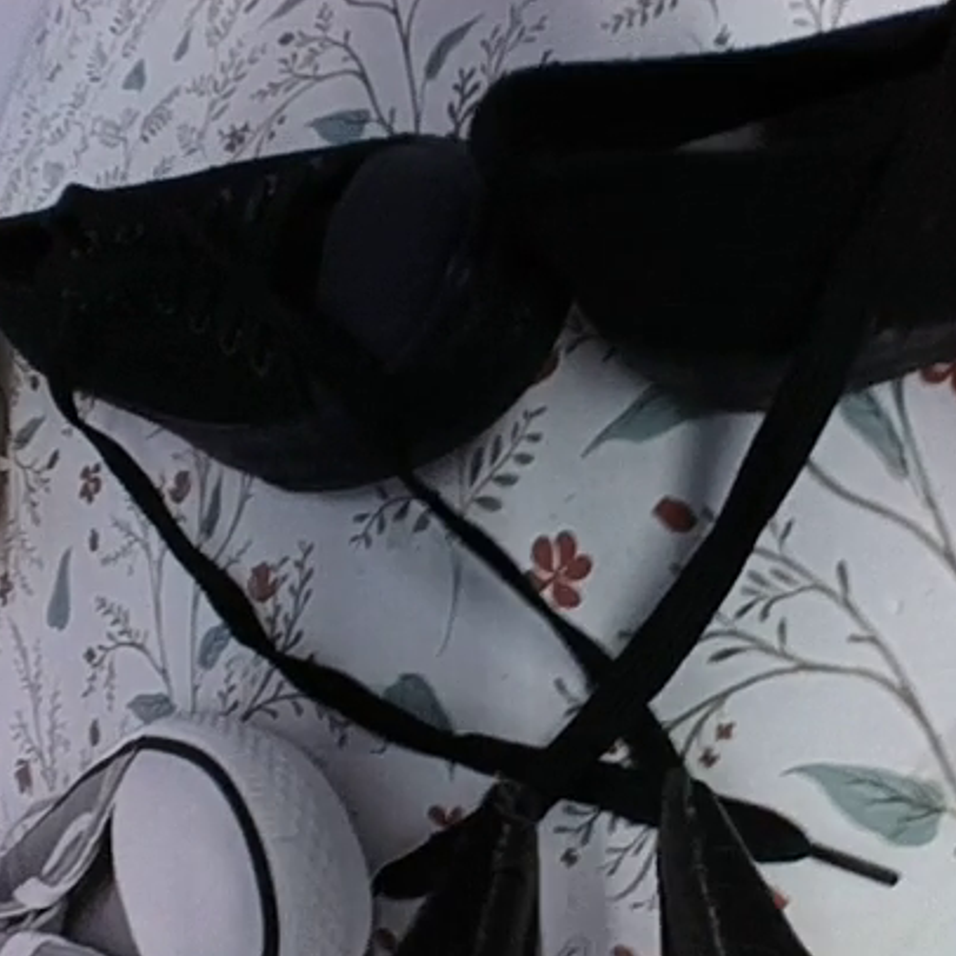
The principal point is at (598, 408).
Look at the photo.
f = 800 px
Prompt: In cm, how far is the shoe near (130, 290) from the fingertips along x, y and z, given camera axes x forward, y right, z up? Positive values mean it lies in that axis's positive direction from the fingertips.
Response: (10.3, -13.1, 8.4)

